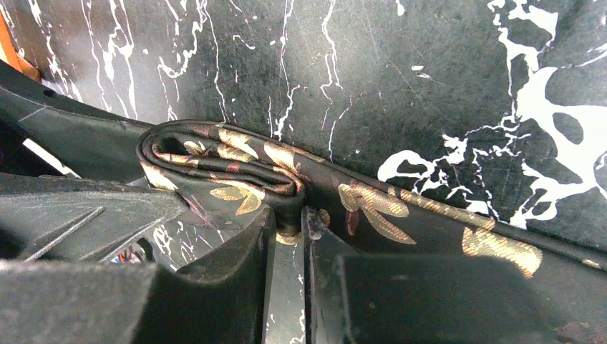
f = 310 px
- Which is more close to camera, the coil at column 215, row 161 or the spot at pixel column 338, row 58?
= spot at pixel column 338, row 58
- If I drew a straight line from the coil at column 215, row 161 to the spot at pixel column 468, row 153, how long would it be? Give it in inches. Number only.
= 4.1
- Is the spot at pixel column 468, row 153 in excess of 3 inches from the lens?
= Yes
